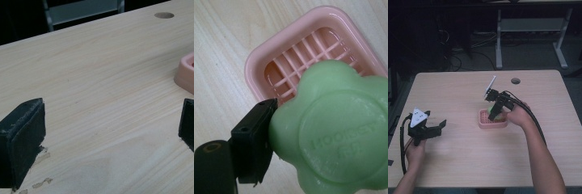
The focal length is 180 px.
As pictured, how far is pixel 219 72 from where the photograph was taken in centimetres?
16.9

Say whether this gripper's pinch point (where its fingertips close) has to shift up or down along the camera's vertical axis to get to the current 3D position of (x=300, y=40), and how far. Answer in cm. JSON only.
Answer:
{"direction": "up", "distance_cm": 4.7}

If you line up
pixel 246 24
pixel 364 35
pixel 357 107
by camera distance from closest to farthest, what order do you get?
pixel 357 107
pixel 364 35
pixel 246 24

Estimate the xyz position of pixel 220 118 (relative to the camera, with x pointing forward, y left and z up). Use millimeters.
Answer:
(169, 63, -19)

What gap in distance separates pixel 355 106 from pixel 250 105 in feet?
0.380

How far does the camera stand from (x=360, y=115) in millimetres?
64

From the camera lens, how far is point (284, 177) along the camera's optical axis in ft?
0.524

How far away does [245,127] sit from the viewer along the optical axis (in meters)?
0.072

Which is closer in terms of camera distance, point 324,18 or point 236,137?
point 236,137

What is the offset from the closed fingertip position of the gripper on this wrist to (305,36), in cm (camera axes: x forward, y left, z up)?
(1.6, 1.5, 5.0)

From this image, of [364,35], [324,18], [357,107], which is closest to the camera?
[357,107]

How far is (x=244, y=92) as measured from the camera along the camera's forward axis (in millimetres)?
165

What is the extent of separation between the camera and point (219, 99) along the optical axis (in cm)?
16.9

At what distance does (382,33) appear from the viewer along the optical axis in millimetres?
140

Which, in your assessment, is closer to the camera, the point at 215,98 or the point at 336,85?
the point at 336,85

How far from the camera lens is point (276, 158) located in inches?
6.32

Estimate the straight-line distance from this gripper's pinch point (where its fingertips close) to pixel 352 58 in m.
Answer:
0.044

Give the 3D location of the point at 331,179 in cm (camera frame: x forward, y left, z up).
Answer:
(6.6, -1.6, -3.2)

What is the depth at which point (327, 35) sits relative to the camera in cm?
12.7

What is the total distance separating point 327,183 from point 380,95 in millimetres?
40

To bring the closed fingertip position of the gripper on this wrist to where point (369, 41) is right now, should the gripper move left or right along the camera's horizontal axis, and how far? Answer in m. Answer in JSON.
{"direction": "right", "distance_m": 0.042}

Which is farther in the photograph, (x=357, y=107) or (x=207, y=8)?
(x=207, y=8)

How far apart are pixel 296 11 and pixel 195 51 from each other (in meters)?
0.098

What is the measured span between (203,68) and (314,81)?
136 millimetres

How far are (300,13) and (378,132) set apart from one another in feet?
0.419

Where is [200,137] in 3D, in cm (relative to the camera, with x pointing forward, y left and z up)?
(17.3, 8.1, -3.7)

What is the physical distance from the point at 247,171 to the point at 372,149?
1.95 inches
